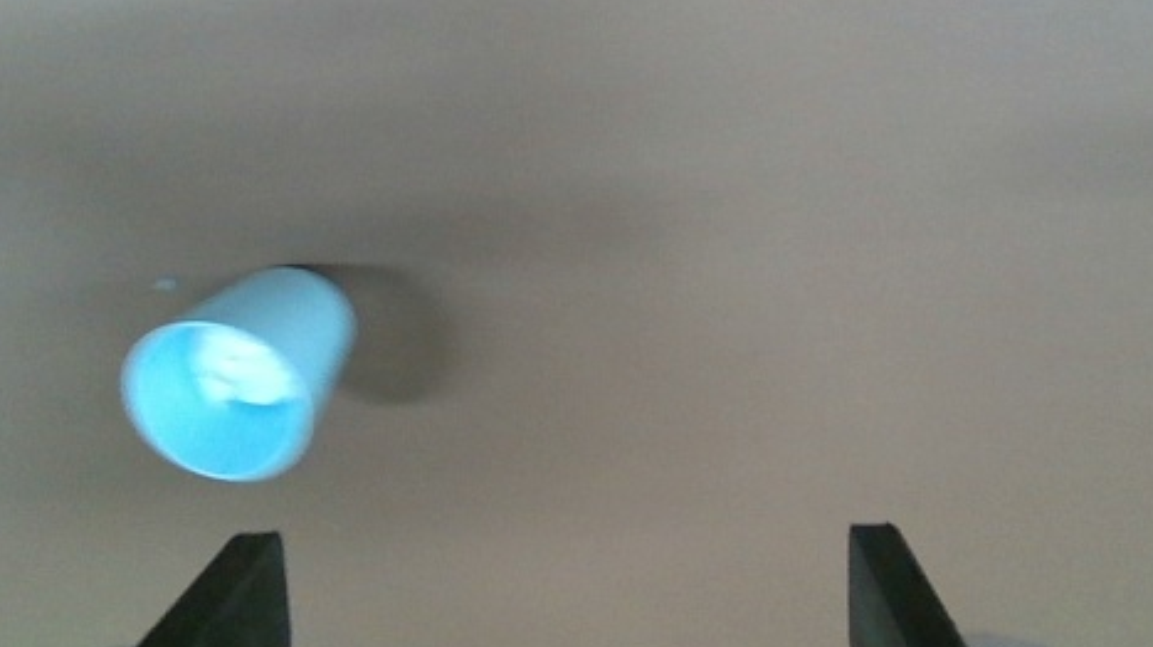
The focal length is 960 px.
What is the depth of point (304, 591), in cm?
52.6
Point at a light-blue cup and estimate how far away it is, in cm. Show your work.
Position in the image: (225, 386)
Opposite edges: (146, 441), (354, 323)
Size in the image = sqrt((354 - 146)^2 + (441 - 323)^2) = 239 px
Physical size: about 10.3 cm
Depth = focal length * physical size / size in the image = 960 * 10.3 / 239 = 41.4 cm
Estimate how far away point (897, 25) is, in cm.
40.0
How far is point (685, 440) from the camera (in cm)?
47.6
